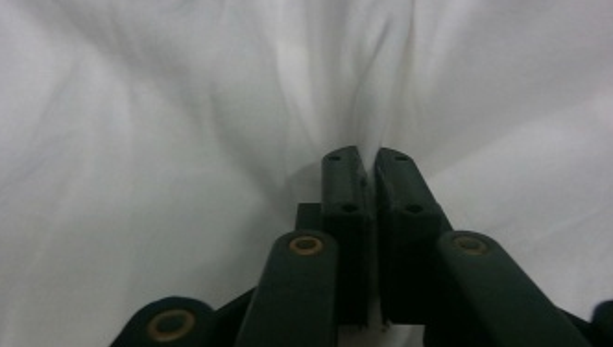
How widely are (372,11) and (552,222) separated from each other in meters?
0.09

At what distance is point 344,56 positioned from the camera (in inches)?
5.41

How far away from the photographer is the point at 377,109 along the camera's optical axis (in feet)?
0.41

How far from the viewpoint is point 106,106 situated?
12.8 centimetres

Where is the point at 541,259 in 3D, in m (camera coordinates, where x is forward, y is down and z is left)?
(0.108, 0.024, -0.065)

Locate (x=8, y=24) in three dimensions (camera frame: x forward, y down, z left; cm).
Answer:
(13.8, -5.0, 9.9)

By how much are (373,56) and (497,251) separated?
8.4 cm

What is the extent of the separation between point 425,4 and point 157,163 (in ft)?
0.38

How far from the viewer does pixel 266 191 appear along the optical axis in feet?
0.39

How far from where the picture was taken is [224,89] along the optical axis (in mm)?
130

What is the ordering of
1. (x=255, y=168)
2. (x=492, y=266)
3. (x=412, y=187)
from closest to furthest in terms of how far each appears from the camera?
(x=492, y=266) → (x=412, y=187) → (x=255, y=168)

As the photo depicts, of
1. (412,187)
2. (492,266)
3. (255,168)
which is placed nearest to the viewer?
(492,266)

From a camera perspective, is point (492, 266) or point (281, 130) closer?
point (492, 266)

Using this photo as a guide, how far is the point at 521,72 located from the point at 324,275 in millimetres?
119

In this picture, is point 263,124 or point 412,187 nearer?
point 412,187

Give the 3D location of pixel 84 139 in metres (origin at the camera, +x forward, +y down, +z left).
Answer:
(0.122, -0.010, 0.066)

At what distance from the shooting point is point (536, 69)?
0.465ft

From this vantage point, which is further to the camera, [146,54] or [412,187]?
[146,54]

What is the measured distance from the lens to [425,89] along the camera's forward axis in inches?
5.46

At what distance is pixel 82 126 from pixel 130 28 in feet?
0.13

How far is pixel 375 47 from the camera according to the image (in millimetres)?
135

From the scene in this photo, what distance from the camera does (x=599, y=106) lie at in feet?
0.45

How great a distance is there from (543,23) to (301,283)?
0.15m
